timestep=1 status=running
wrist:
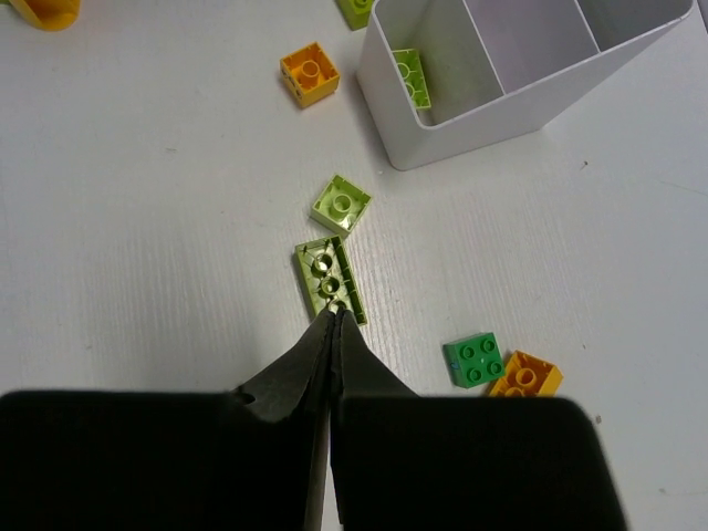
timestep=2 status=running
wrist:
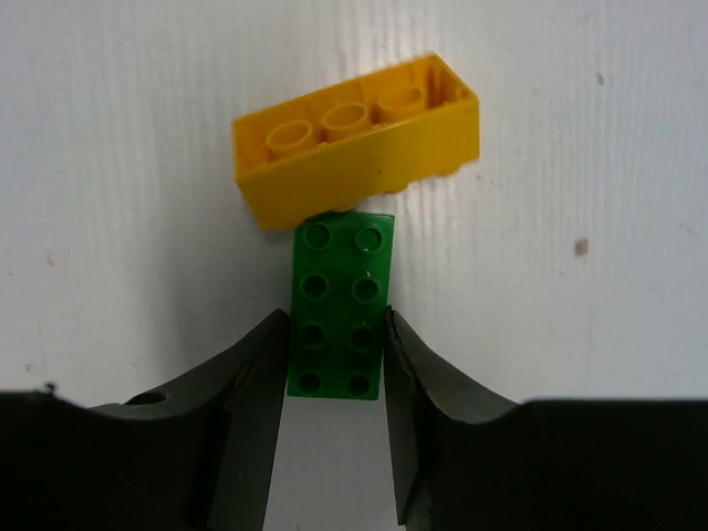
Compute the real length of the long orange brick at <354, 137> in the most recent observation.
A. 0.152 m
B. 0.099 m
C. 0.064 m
C
